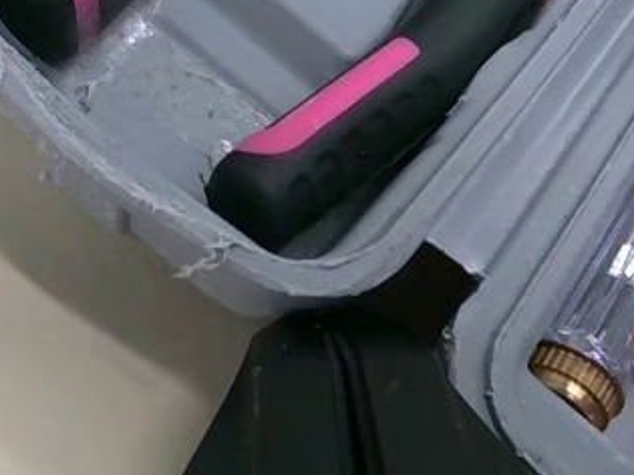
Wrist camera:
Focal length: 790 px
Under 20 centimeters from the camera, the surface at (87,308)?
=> yes
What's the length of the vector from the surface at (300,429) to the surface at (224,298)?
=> 2.1 centimeters
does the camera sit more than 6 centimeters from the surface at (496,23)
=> yes
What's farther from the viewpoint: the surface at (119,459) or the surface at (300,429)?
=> the surface at (119,459)
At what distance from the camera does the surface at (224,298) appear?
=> 8.5 centimeters
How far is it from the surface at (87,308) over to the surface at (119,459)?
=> 1.8 centimeters
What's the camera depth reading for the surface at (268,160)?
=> 8.6 centimeters
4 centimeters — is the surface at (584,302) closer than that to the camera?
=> no
